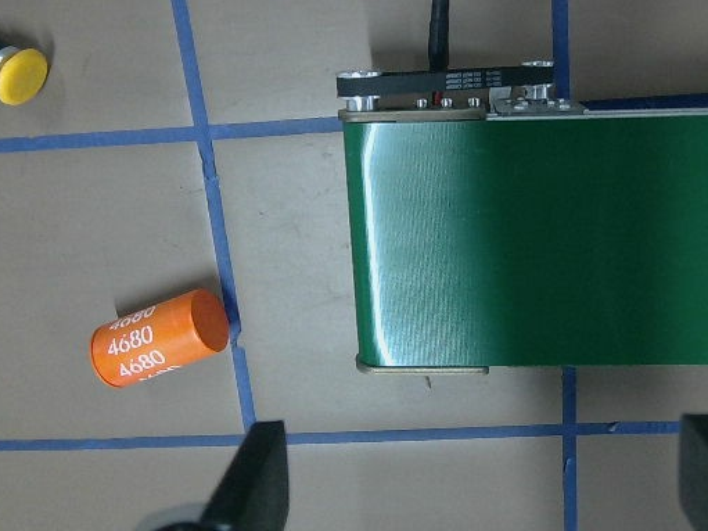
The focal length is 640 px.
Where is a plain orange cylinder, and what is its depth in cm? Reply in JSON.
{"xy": [151, 343], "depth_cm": 42.6}
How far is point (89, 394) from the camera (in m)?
0.49
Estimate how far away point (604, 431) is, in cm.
47.7
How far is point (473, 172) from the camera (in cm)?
35.3
